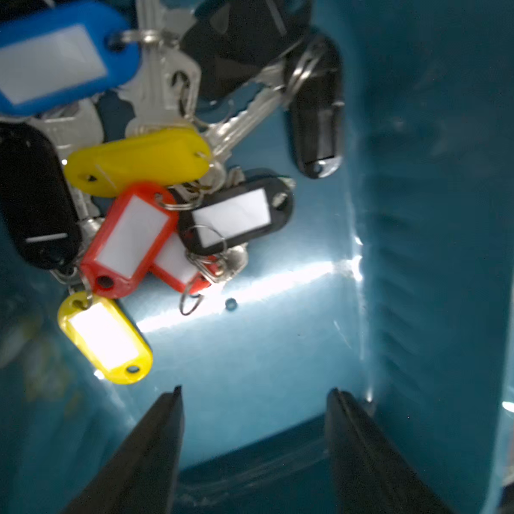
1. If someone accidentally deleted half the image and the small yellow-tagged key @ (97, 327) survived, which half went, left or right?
Right.
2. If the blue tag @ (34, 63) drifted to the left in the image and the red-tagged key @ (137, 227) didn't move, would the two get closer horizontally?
No.
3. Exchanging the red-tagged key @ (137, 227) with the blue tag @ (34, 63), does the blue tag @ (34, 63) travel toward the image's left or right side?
Right.
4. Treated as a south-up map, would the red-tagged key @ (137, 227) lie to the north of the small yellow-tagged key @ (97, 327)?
No.
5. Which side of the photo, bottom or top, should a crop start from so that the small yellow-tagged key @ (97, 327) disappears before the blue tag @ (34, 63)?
Bottom.
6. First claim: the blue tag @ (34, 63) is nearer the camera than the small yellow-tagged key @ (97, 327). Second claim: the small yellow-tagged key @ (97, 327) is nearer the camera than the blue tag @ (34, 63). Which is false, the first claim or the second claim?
The second claim.
